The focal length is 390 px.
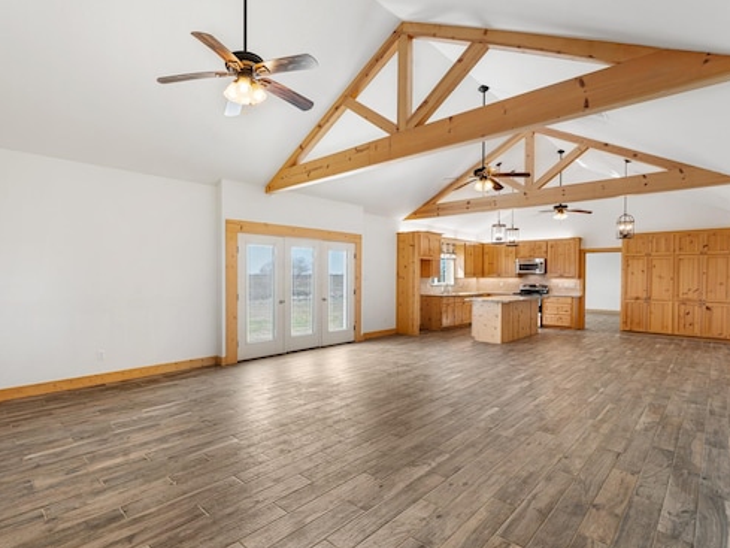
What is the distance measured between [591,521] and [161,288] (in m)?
5.49

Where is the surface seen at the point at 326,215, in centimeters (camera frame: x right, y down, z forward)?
(-80, -114, 787)

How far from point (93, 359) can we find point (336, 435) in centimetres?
360

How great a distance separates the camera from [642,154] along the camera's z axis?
6.80m

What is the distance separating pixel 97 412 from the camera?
3760mm

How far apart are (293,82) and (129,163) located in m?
2.45

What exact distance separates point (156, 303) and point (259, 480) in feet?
12.5

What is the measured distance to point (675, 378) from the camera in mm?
5675

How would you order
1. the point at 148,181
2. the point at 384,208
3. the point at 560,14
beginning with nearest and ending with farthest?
1. the point at 560,14
2. the point at 148,181
3. the point at 384,208

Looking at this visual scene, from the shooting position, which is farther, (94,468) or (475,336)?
(475,336)

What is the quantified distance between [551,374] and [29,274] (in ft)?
22.5

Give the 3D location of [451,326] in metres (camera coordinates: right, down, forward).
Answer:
(2.26, 1.42, 10.66)

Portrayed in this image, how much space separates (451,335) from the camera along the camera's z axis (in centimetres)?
945

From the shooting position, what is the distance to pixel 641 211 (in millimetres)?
10207

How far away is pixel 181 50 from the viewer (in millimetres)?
3944

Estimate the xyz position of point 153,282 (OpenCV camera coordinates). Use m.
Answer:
(-3.07, 0.14, 5.43)

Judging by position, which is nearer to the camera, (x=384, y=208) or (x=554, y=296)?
(x=384, y=208)

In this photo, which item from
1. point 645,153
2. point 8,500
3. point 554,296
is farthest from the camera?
point 554,296

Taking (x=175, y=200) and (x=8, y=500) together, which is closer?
(x=8, y=500)

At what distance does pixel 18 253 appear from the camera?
4.26 meters

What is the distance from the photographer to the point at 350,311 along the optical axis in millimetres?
8333

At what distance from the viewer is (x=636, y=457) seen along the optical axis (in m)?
3.12

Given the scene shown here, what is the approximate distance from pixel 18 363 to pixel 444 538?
495cm
